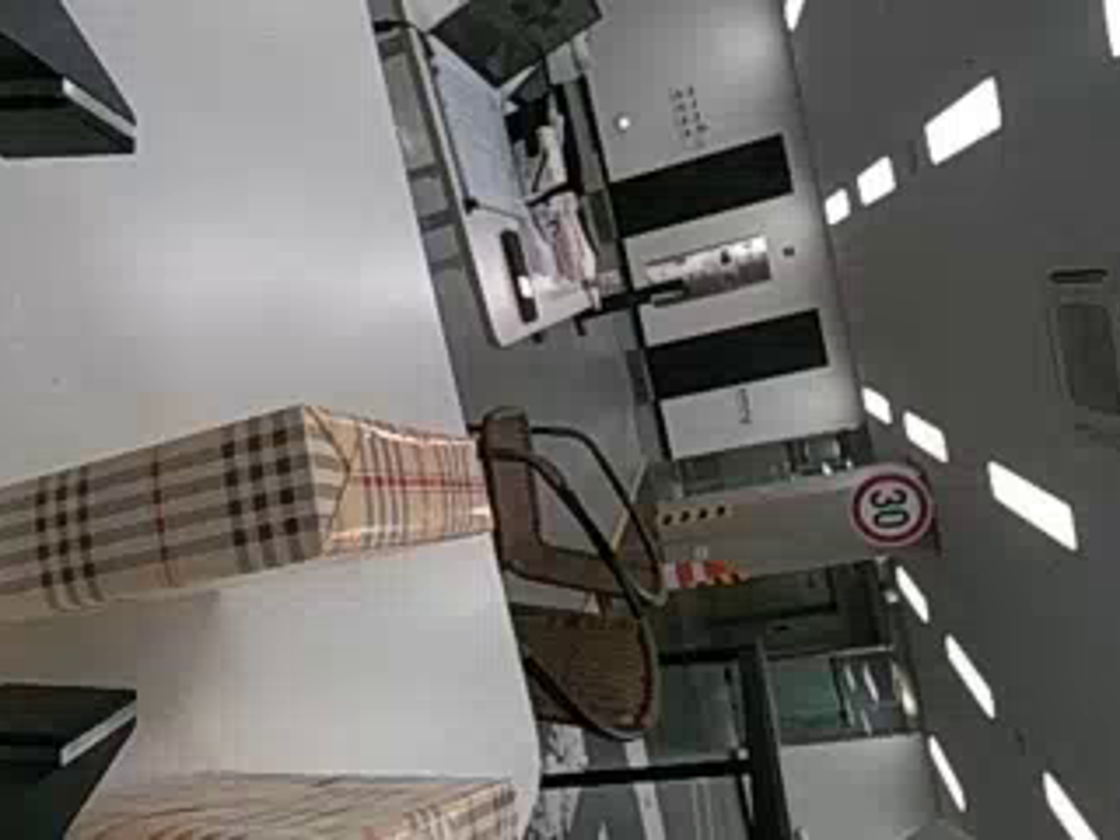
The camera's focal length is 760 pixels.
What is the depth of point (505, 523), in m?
1.880
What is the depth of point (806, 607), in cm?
979.5
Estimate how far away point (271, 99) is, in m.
0.393
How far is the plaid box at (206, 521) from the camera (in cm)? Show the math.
Actual span ≈ 3.0 cm
Endpoints: (190, 437), (217, 578)
Apparent span = sqrt((217 - 190)^2 + (578 - 437)^2) = 144 px
Depth = focal length * actual span / apparent span = 760 * 3.0 / 144 = 15.8 cm
